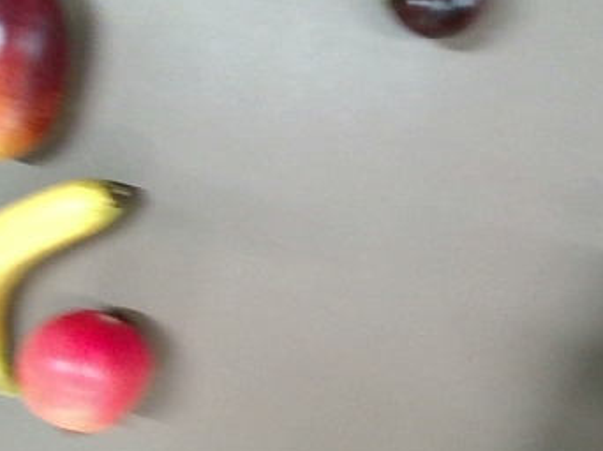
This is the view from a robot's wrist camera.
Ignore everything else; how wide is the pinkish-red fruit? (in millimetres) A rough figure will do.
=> Approx. 82 millimeters.
